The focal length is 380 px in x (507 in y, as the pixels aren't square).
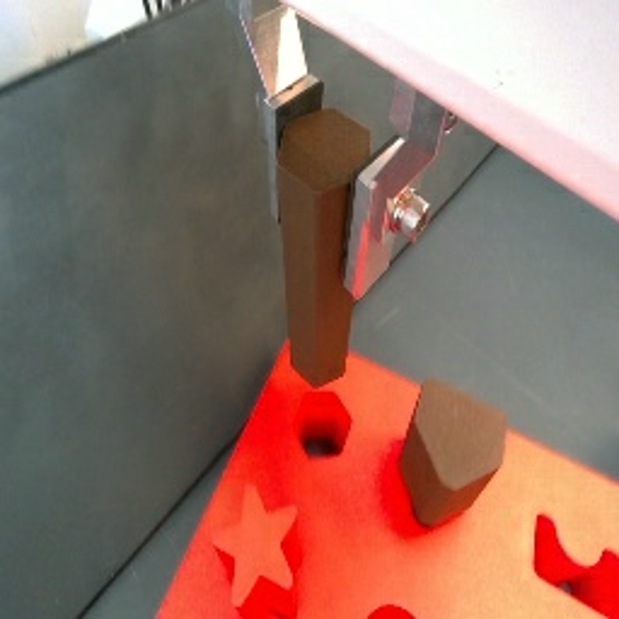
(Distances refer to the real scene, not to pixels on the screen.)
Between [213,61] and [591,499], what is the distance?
0.311 m

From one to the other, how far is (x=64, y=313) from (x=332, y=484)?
6.74 inches

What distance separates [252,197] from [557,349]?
0.267 meters

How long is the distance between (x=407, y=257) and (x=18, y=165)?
0.305m

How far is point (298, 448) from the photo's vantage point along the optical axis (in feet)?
0.731

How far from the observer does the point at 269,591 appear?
0.499 feet

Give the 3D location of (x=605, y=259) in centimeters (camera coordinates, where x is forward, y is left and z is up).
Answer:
(36.2, -29.3, 3.8)

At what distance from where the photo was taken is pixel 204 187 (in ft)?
0.859

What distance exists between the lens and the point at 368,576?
0.622 ft

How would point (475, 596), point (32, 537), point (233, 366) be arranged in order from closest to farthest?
point (475, 596) < point (32, 537) < point (233, 366)

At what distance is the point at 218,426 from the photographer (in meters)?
0.267

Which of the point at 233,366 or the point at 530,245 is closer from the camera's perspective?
the point at 233,366

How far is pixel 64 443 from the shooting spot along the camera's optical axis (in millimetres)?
218

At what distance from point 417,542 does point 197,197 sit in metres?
0.209

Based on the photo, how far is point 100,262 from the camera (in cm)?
22.8

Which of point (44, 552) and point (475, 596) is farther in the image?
point (44, 552)

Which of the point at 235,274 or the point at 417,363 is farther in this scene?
the point at 417,363

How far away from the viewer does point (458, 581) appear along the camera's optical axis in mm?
188

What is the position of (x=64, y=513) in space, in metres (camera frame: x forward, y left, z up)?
(0.218, 0.138, -0.088)

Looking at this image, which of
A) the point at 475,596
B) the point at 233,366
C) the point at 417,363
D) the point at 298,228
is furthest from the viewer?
the point at 417,363

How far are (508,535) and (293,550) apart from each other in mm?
116

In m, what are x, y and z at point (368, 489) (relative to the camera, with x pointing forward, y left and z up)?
(0.210, -0.037, -0.074)

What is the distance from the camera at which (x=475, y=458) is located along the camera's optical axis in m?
0.167
